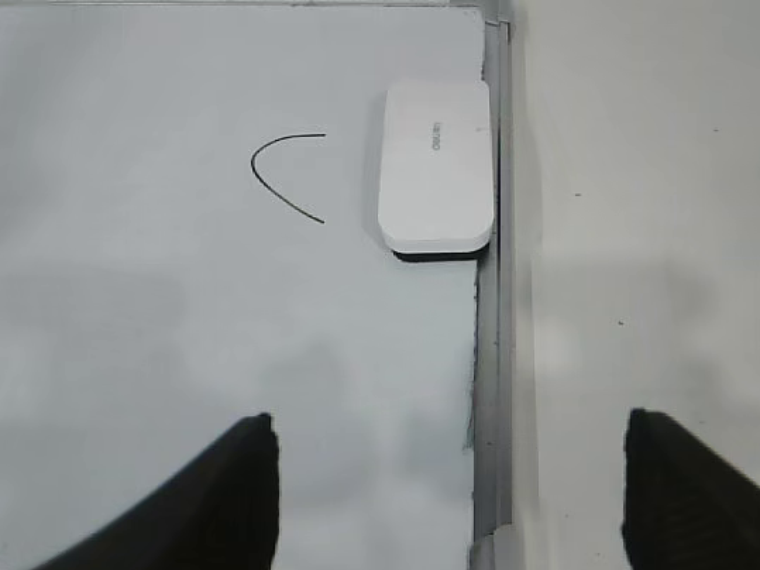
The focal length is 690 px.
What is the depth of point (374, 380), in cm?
33.8
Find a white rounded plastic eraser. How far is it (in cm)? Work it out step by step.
Position in the image: (437, 184)
Endpoints: (381, 167), (492, 167)
Size in pixels = 492 - 381 = 111 px
Real size ≈ 6.3 cm
Distance from the camera = focal length × real size / size in pixels = 690 × 6.3 / 111 = 39.2 cm
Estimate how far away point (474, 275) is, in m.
0.373
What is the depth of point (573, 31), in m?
0.502
